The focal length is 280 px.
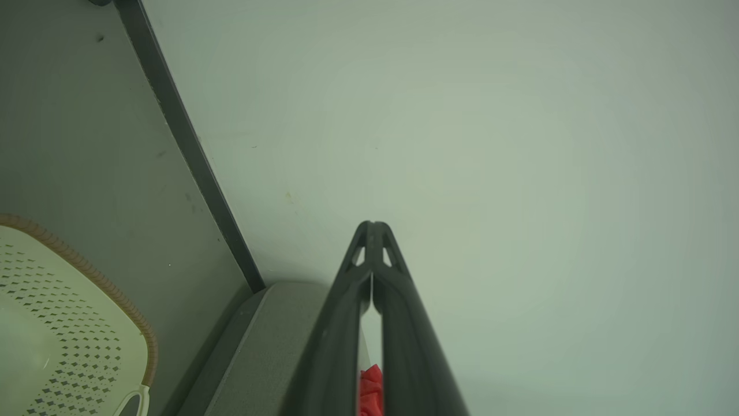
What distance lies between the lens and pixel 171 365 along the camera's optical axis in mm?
553

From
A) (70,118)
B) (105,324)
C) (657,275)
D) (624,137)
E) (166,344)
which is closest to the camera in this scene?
(105,324)

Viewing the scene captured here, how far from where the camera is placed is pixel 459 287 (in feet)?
2.379

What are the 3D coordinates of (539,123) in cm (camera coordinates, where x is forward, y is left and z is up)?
(49.0, -29.8, 17.3)

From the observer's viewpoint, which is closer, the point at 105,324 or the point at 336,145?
the point at 105,324

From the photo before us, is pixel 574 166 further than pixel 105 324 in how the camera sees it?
Yes

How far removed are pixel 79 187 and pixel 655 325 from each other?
1283 millimetres

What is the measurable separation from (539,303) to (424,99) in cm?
59.6

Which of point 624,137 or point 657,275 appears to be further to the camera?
point 657,275

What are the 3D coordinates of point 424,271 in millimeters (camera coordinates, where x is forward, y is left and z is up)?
(710, -132, -132)

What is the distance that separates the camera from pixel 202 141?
0.575 meters

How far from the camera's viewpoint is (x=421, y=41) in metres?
0.449

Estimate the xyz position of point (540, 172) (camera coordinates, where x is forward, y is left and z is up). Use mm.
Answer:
(537, -327, 93)

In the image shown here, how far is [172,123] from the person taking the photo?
1.812 ft

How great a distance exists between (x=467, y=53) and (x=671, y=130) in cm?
38.6

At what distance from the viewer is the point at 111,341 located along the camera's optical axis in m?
0.343

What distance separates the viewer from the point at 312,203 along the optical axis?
25.01 inches

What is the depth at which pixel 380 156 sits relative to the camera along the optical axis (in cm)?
56.1

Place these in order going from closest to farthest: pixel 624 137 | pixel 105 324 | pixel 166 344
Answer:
pixel 105 324 → pixel 624 137 → pixel 166 344

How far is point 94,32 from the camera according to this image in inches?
16.23

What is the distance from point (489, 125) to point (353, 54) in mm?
273

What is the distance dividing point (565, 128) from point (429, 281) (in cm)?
44.7

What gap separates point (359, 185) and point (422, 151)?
0.490 feet
